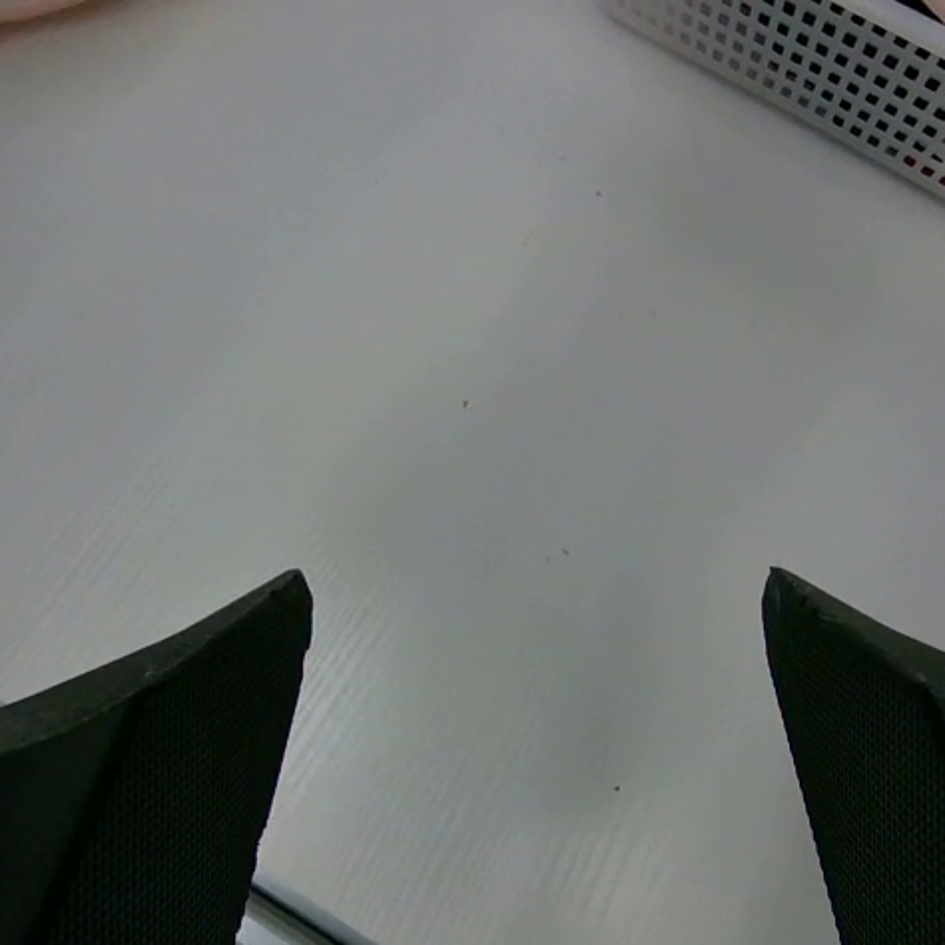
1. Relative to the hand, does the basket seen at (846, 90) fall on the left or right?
right
